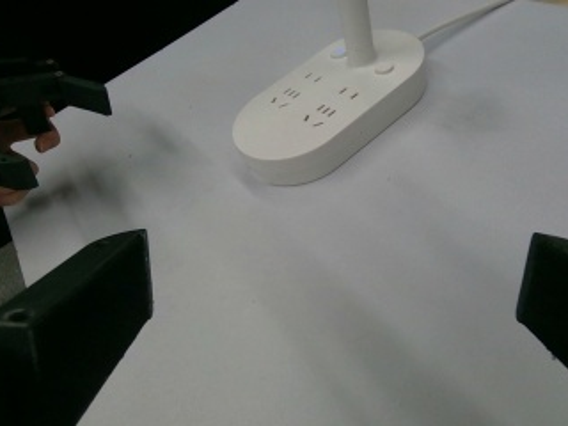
If I'm looking through this camera, how far away is the surface at (497, 265)?
A) 211mm
B) 436mm
A
Checking: how far is the surface at (245, 169) from my camera right now?
A) 164mm
B) 654mm
C) 82mm
D) 328mm
D
Which sits further from the lens, the surface at (375, 48) or the surface at (139, 338)?
A) the surface at (139, 338)
B) the surface at (375, 48)
B
What depth would a depth sensor at the camera report for the surface at (545, 405)?
A) 47mm
B) 167mm
C) 109mm
D) 72mm
B
For my depth test, please say which of the surface at (134, 286) and the surface at (300, 77) is the farther object.
A) the surface at (300, 77)
B) the surface at (134, 286)
A
What distance is there between the surface at (139, 338) and the surface at (300, 77)?
A) 59mm
B) 241mm
C) 489mm
D) 119mm
B
If you measured straight from the surface at (245, 169) to the surface at (497, 265) with a ruler, what would you get?
A) 92mm
B) 202mm
B
